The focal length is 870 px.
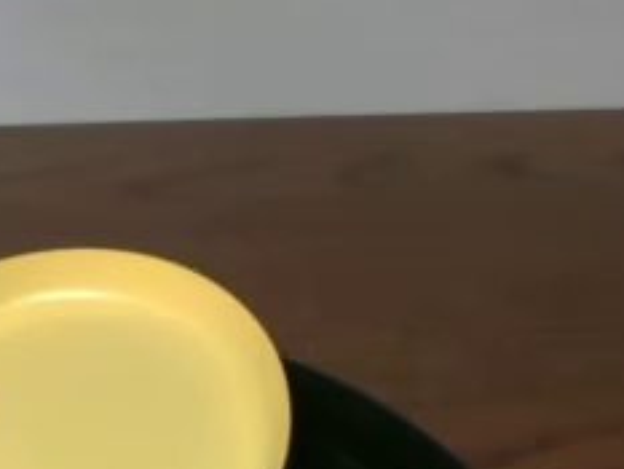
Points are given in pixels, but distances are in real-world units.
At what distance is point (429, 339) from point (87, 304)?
0.159 meters

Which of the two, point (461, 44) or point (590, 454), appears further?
point (461, 44)

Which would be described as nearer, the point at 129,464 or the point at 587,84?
the point at 129,464

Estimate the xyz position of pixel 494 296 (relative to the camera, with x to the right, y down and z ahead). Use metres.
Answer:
(0.088, 0.030, 0.446)

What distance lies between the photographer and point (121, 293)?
382mm

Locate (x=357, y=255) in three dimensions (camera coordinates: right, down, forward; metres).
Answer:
(0.023, 0.012, 0.478)

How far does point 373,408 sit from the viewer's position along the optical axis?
0.347 meters

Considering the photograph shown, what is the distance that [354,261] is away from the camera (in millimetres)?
473

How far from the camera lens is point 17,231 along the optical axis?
1.648ft

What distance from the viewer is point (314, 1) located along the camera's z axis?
1.894ft

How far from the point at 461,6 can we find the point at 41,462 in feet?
1.320

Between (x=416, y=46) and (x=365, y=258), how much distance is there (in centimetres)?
18.7

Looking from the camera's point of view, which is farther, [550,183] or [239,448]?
[550,183]

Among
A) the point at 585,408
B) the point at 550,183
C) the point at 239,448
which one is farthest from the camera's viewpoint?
the point at 550,183

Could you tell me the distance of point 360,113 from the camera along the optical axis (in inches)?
24.47

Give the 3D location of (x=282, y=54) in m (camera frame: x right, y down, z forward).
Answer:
(-0.022, -0.122, 0.597)

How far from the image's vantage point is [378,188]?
0.542 m

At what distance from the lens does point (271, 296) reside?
0.445 metres

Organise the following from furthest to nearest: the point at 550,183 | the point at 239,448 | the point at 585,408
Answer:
the point at 550,183 > the point at 585,408 > the point at 239,448

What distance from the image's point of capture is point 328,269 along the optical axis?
0.465 m

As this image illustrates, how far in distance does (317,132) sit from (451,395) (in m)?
0.275

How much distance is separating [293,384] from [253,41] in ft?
0.991

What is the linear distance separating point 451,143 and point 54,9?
28.2 centimetres
